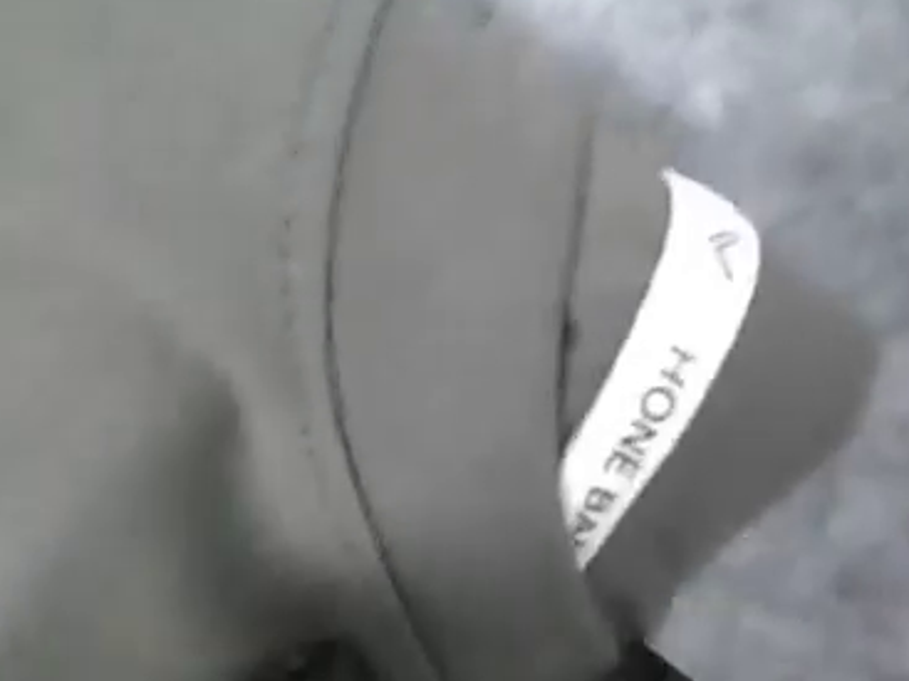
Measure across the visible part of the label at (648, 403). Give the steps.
True size ≈ 4.1 cm
Edges: (595, 555), (721, 197)
Size in pixels = √((721 − 595)² + (555 − 197)²) = 380 px
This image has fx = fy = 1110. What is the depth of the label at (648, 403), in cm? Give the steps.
Distance from the camera = focal length × true size / size in pixels = 1110 × 4.1 / 380 = 12.0 cm
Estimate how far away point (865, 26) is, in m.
0.120
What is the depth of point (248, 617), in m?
0.122
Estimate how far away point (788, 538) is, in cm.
12.9
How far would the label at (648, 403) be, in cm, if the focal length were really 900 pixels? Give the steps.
Distance from the camera = focal length × true size / size in pixels = 900 × 4.1 / 380 = 9.7 cm
